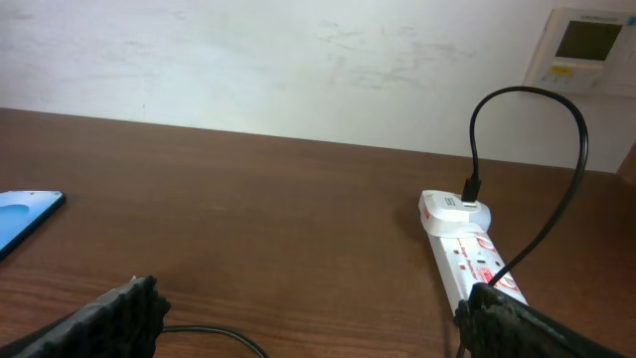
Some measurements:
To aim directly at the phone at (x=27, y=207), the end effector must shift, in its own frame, down.
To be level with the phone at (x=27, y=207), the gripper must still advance 24.5 centimetres.
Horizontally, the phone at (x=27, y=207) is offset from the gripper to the left.
